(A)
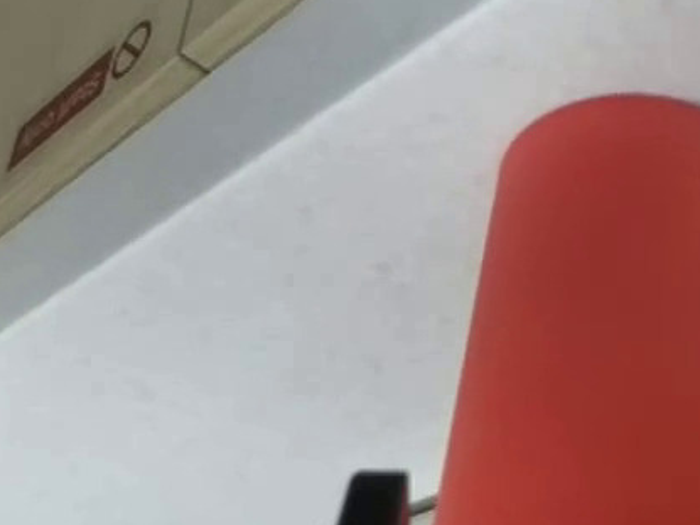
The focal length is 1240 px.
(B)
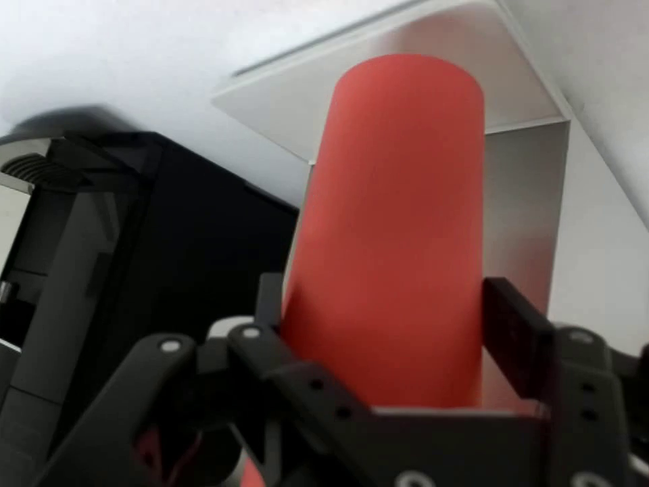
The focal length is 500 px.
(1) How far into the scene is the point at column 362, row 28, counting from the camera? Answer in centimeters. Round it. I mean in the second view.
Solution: ~23 cm
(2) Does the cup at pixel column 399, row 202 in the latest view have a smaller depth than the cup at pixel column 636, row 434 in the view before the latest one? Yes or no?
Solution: yes
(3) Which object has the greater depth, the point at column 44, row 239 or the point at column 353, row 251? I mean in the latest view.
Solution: the point at column 44, row 239
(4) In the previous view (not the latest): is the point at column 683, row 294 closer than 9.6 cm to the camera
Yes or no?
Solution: no
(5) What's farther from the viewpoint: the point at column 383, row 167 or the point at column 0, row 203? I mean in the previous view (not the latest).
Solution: the point at column 0, row 203
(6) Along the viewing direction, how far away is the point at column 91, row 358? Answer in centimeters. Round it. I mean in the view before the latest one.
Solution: ~39 cm
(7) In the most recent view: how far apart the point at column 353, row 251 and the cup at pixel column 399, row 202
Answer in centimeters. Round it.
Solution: ~2 cm
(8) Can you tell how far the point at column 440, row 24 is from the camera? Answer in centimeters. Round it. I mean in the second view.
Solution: ~21 cm
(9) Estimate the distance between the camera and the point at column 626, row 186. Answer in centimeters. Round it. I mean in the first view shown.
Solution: ~25 cm
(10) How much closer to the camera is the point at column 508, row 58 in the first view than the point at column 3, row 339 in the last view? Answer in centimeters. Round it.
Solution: 16 cm
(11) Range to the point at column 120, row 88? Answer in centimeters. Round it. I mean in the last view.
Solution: ~36 cm
